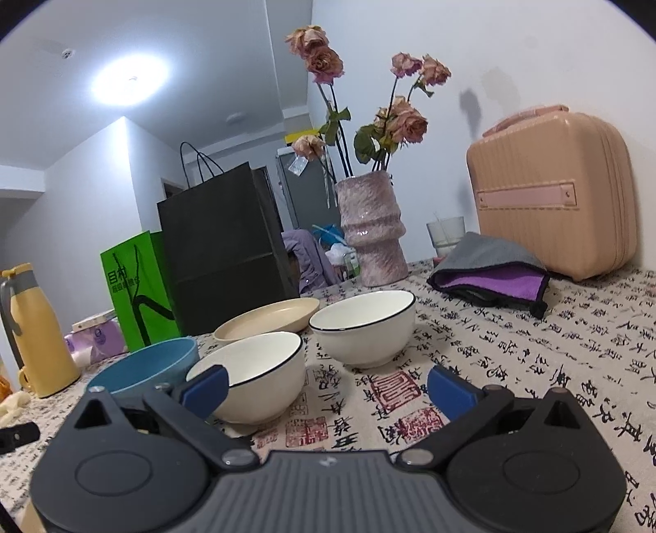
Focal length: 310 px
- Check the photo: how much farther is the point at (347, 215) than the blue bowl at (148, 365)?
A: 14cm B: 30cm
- B: 30cm
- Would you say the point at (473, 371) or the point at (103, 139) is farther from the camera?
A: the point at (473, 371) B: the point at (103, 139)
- B: the point at (103, 139)
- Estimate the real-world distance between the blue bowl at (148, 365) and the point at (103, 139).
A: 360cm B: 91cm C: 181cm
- A: 360cm
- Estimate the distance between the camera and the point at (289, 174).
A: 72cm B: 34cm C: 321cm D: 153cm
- C: 321cm
